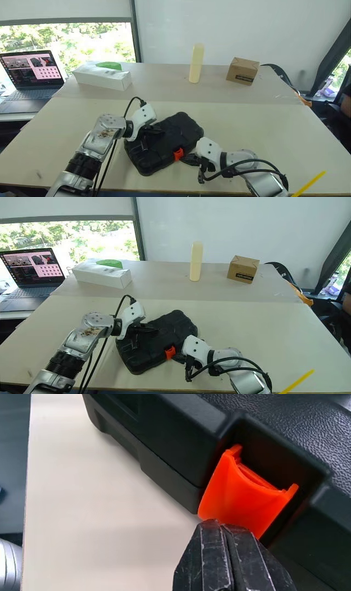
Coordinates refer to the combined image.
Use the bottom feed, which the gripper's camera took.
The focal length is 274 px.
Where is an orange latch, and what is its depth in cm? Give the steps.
Location: (242, 500)
Opposite edges: (212, 476), (274, 518)
Span in pixels = √((274 − 212)² + (518 − 476)²) = 75 px
Actual span ≈ 2.7 cm
Depth = focal length × actual span / span in pixels = 274 × 2.7 / 75 = 9.9 cm
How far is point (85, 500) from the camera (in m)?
0.138
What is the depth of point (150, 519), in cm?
14.0
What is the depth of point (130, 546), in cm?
13.0
